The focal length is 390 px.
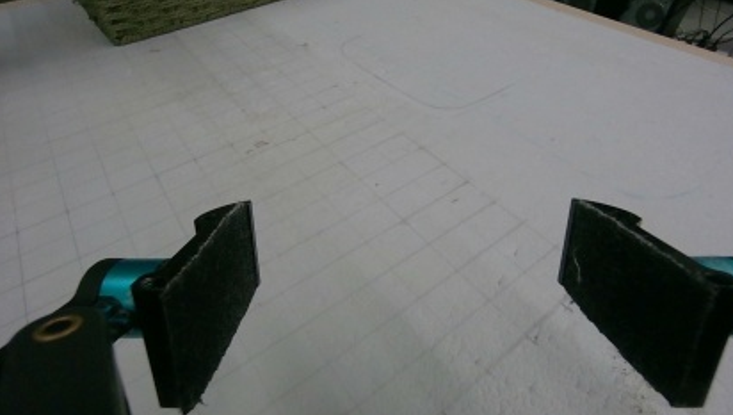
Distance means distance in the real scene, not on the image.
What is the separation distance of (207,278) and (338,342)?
3.67 inches

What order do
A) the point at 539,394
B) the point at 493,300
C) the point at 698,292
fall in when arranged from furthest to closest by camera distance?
1. the point at 493,300
2. the point at 539,394
3. the point at 698,292

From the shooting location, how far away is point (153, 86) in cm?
30.6

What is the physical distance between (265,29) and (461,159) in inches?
10.05

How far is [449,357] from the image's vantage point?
152 mm

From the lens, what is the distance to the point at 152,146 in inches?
9.88

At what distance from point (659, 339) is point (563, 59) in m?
0.307

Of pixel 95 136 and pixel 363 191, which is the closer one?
pixel 363 191

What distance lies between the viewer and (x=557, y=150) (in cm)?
23.8

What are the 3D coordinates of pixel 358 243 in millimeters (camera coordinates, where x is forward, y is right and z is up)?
(192, -4, -18)

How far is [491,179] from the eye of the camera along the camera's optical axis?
22.2cm

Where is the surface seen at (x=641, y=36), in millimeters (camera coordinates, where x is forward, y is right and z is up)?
(347, 250, 155)

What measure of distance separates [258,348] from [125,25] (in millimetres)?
344

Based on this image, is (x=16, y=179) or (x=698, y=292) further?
(x=16, y=179)

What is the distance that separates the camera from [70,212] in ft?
0.700

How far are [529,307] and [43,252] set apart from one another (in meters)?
0.236

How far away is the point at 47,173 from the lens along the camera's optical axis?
0.237 m

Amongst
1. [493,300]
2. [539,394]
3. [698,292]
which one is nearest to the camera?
[698,292]

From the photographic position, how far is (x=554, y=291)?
17.1cm

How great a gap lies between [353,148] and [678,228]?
0.591ft

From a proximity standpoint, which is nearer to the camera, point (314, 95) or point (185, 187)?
point (185, 187)

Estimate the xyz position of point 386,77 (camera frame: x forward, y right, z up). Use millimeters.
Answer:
(304, 16, 102)

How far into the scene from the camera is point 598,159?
9.07 inches
